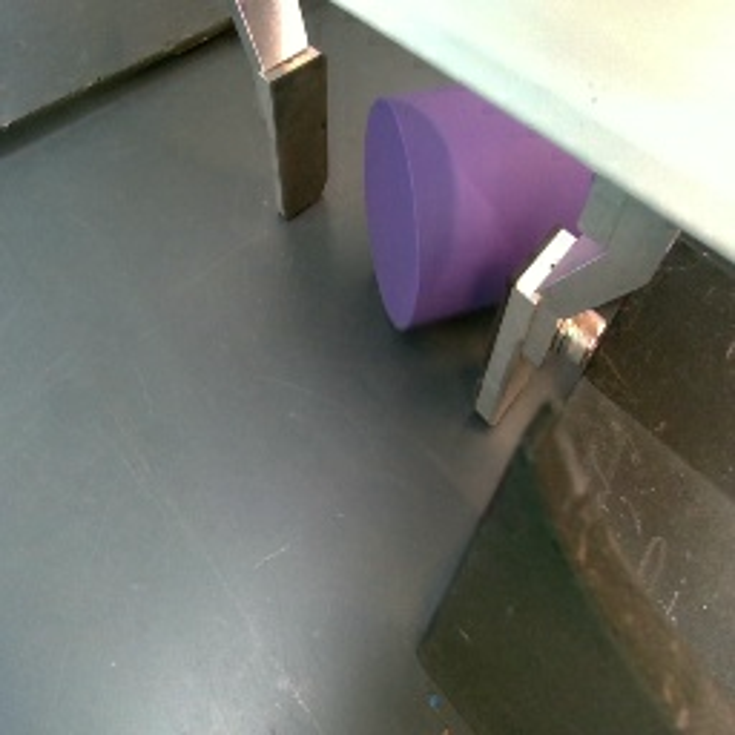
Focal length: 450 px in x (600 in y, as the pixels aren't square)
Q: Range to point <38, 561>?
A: Roughly 11.0 centimeters.
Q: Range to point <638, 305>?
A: Roughly 12.3 centimeters.
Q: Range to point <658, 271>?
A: Roughly 12.0 centimeters.
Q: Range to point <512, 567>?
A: Roughly 5.3 centimeters.
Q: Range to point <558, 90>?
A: Roughly 6.6 centimeters.
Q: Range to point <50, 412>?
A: Roughly 12.8 centimeters.
